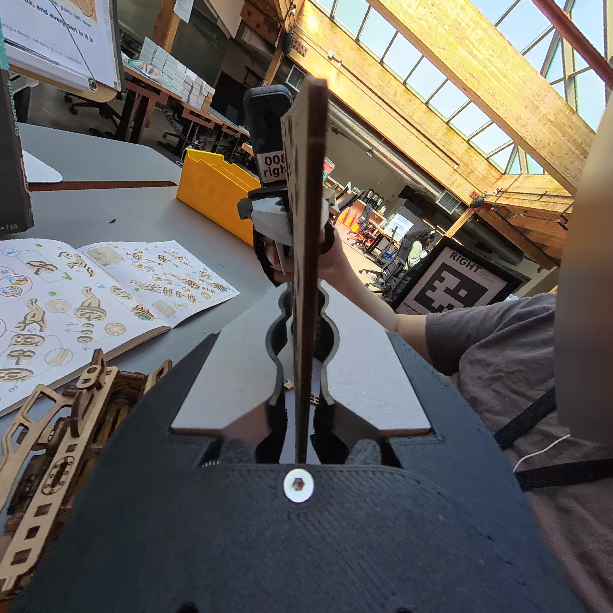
(1) Quick one: depth of pixel (402, 440)? Report lengths in centimeters. Number only.
Solution: 6.2
(2) Can you tell me whether pixel (489, 75) or pixel (211, 428) is closer to the camera?
Solution: pixel (211, 428)
(3) Give the depth of pixel (396, 393) relative to the camera. Report lengths in centimeters. Number only.
Solution: 7.2
